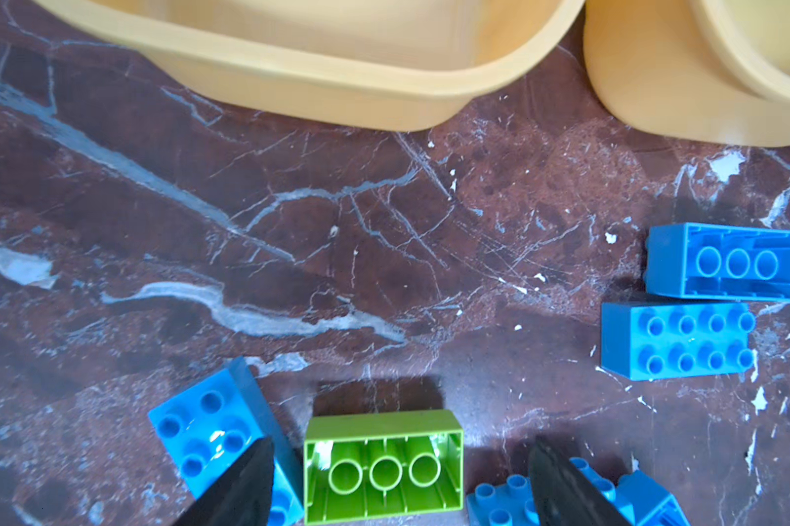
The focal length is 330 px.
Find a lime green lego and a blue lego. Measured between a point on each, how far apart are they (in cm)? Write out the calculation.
Lime green lego: at (381, 462), depth ≈ 13.7 cm
Blue lego: at (661, 340), depth ≈ 15.3 cm
Gap across the image ≈ 13.5 cm
Depth gap = 15.3 - 13.7 = 1.6 cm
Distance = √(gap across the image² + depth gap²) = √(13.5² + 1.6²) = 13.6 cm
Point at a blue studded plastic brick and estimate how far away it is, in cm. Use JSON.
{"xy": [704, 260], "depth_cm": 15.7}
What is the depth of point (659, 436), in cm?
17.7
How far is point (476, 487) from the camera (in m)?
0.163
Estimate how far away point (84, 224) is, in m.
0.135
